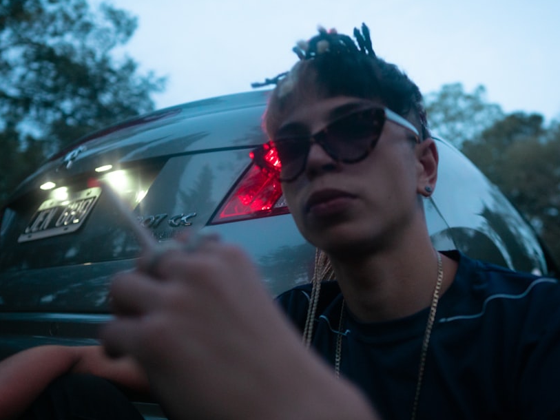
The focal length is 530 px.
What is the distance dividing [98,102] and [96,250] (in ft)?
43.7

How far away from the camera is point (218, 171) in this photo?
2.14 meters

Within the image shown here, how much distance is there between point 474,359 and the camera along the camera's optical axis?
1.15 metres

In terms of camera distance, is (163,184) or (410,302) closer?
(410,302)

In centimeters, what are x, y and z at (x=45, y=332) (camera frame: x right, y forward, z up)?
(-99, 228, -52)

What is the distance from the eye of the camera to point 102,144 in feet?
8.61

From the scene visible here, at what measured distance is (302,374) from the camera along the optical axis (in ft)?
1.88

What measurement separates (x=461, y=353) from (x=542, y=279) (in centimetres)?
26

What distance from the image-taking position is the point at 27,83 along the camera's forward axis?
13.9 meters

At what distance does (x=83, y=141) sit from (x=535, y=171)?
34899 mm

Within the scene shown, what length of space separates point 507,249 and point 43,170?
2.55 meters

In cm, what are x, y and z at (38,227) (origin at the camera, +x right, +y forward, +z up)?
(-123, 276, -9)

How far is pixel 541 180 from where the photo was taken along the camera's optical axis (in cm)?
3283

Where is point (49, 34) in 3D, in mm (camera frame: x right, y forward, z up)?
(-6170, 14539, 4725)

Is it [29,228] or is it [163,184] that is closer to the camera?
[163,184]

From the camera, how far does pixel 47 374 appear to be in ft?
4.69

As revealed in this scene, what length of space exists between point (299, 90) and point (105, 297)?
4.01ft

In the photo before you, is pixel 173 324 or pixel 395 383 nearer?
pixel 173 324

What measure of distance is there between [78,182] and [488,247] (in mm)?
1986

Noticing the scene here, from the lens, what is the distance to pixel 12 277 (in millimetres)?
2721

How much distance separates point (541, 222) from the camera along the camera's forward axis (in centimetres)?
3320

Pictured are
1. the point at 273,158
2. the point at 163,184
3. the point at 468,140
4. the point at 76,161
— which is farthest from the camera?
the point at 468,140

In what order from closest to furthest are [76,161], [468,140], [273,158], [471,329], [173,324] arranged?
[173,324] < [471,329] < [273,158] < [76,161] < [468,140]
